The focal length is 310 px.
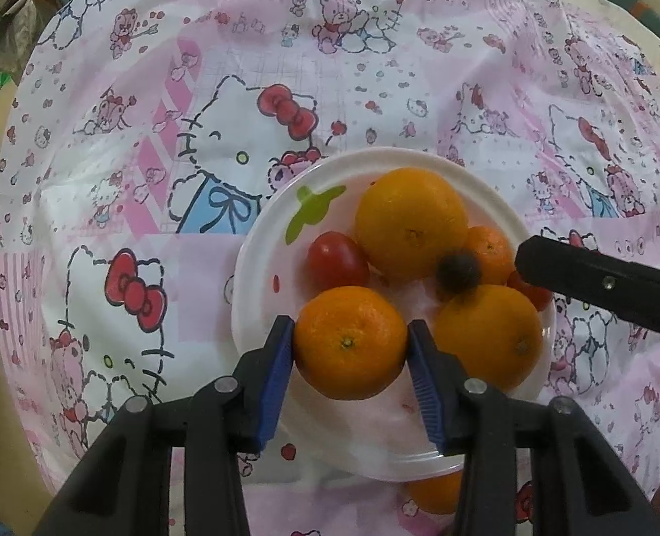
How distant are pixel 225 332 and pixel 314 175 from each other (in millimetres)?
102

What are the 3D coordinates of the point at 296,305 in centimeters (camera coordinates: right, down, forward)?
(-1.8, 2.1, 17.2)

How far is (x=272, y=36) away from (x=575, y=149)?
316 millimetres

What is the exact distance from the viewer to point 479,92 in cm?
22.5

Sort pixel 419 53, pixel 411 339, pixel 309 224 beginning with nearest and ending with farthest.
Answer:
pixel 411 339 → pixel 309 224 → pixel 419 53

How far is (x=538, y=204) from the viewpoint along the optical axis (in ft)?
0.675

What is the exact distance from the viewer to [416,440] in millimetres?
152

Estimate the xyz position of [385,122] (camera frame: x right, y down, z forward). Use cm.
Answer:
(3.8, -10.1, 19.8)

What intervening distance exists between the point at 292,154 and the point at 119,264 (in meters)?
0.130

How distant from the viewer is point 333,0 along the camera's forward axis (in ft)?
0.687

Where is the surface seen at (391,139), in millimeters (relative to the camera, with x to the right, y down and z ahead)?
(42, -89, 199)

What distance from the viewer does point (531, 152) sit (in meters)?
0.222

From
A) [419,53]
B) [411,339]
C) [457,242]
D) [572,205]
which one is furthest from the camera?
[419,53]

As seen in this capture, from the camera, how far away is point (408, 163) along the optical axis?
0.192 metres

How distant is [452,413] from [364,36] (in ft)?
1.020

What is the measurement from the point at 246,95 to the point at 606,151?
36.9 centimetres

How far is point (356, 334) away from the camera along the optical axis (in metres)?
0.105

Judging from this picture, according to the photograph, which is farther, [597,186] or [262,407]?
[597,186]

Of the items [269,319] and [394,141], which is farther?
[394,141]

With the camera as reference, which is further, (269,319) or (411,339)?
(269,319)

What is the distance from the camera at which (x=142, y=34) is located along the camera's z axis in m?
0.193

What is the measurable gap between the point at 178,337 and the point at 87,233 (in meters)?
0.090

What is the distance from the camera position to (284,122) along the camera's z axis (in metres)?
0.198
